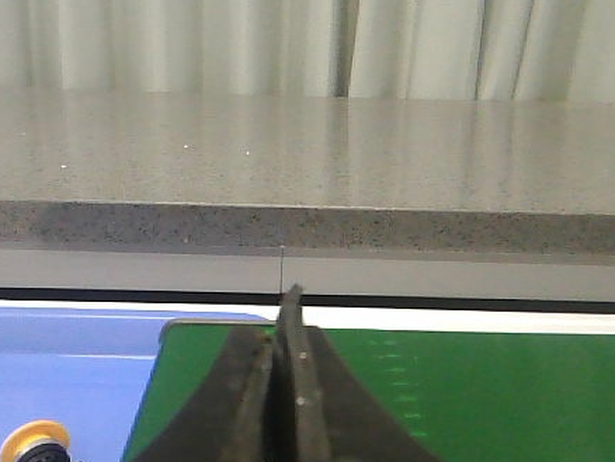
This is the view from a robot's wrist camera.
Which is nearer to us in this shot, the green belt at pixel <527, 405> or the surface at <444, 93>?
The closer one is the green belt at pixel <527, 405>.
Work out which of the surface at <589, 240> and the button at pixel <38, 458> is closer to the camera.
The button at pixel <38, 458>.
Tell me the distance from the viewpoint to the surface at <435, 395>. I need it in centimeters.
About 38cm.
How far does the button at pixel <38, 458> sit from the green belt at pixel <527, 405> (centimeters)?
roughly 26cm
